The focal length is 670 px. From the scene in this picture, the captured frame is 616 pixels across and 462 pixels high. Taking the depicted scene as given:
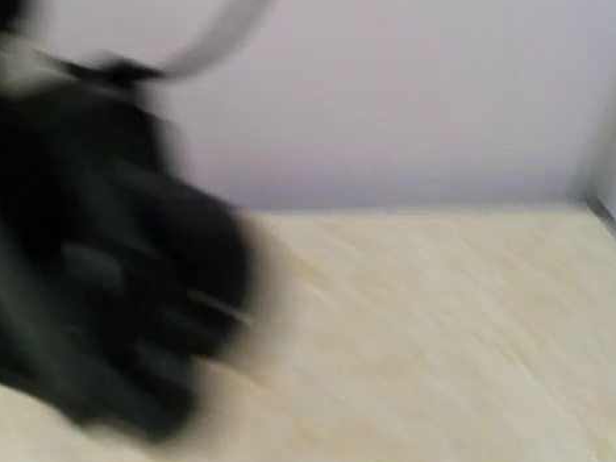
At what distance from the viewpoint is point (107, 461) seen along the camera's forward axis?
0.458 meters

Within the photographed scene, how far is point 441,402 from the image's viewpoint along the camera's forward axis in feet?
1.806

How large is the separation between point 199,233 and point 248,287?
1.5 cm

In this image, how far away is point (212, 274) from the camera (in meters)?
0.117

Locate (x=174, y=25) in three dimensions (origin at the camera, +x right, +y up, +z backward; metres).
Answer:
(-0.126, 0.194, -0.611)

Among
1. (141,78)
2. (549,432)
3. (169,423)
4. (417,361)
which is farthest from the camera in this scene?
(417,361)

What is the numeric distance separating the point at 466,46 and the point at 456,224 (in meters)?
0.198

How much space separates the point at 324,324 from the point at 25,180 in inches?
17.65

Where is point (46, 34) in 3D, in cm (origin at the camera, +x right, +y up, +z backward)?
(-24.4, 18.3, -58.6)

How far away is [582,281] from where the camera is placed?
707mm

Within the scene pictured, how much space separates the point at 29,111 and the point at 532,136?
738 mm

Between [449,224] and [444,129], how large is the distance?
0.371 feet

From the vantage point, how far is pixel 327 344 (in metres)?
0.583

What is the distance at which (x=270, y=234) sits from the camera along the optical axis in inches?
27.09

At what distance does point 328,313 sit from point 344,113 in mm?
233

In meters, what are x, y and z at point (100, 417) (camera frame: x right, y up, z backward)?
(-0.039, -0.036, -0.122)

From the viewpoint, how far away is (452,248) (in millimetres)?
717

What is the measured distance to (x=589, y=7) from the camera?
2.302 ft

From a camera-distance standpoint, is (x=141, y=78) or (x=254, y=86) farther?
(x=254, y=86)

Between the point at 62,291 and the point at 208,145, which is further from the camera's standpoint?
the point at 208,145

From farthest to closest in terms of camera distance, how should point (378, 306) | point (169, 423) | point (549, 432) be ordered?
point (378, 306) > point (549, 432) > point (169, 423)

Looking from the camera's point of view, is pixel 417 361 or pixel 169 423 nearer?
pixel 169 423

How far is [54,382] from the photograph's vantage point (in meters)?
0.126
